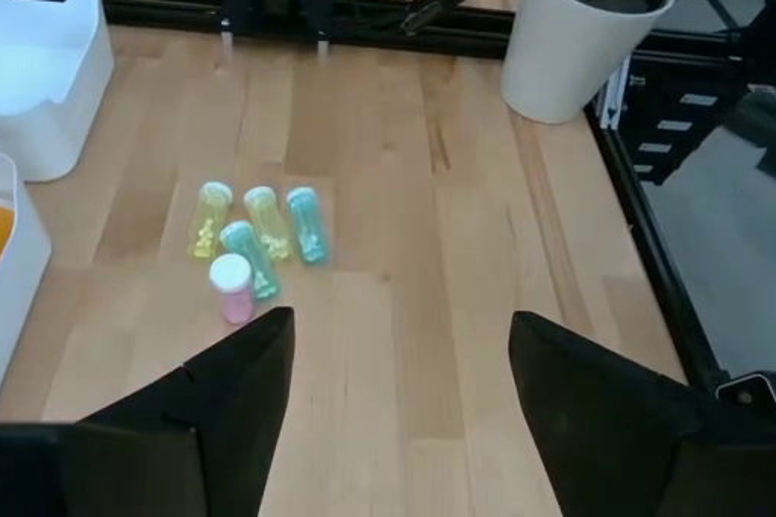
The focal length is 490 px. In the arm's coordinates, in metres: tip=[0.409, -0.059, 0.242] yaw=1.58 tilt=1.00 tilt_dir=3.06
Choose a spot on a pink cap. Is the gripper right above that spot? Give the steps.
Pink cap: at (231, 279)
Spot straight below the gripper: (326, 514)
Gap right in the picture: about -0.072 m
Gap up in the picture: about 0.125 m
Picture right, in the arm's axes = (cos(yaw), sin(yaw)) = (cos(1.58), sin(1.58)) = (-0.009, 1.000)
Picture up, in the arm's axes = (-sin(yaw), cos(yaw)) = (-1.000, -0.009)
Move = gap right * picture right + gap up * picture up = -0.072 * (-0.009, 1.000) + 0.125 * (-1.000, -0.009) = (-0.124, -0.073) m
Target = tip + move = (0.409, -0.059) + (-0.124, -0.073) = (0.285, -0.132) m
Distance to move = sqrt((-0.124)^2 + (-0.073)^2) = 0.144 m
Lined up (within 0.02 m)? 0.144 >= 0.02, so no
